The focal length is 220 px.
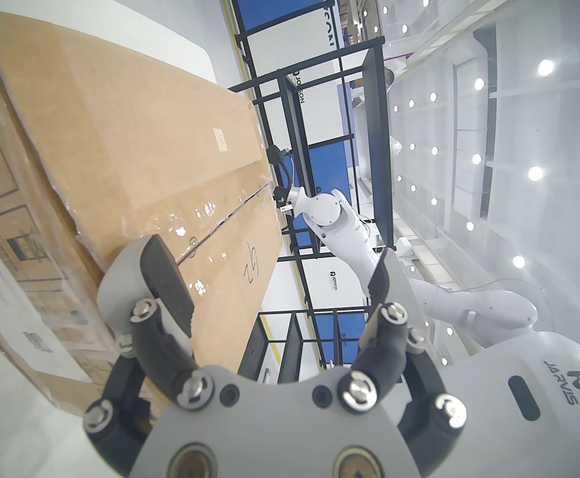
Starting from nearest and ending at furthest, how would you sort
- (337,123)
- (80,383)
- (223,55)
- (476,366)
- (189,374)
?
(189,374), (80,383), (476,366), (223,55), (337,123)

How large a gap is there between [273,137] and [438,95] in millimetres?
4133

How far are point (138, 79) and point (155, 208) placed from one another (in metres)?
0.073

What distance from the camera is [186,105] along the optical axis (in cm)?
15.8

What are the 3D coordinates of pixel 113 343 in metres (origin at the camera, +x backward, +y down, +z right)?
(-0.099, 0.048, -0.078)

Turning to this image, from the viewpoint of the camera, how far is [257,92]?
102.37 inches

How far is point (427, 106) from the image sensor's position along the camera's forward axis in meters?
4.646

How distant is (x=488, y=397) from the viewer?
30.9 centimetres

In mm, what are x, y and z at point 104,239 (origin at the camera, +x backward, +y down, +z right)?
(-88, -1, -73)

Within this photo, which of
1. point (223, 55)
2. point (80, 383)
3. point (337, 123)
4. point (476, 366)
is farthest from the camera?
point (337, 123)

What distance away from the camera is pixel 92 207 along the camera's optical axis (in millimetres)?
85

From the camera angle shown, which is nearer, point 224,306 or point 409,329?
point 409,329

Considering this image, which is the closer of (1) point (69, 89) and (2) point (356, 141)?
(1) point (69, 89)

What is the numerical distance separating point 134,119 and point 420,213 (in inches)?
257.51

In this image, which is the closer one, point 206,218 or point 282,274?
point 206,218

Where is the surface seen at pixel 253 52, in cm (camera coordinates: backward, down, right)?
(-242.5, -221.5, -28.2)

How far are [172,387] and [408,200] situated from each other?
6.677 m

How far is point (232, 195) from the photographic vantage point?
0.730 ft

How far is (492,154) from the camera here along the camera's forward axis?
3.666 m

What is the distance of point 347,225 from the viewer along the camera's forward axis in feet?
1.800

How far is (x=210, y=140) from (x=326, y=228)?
0.422m

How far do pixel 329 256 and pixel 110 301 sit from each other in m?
1.053

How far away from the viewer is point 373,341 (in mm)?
73
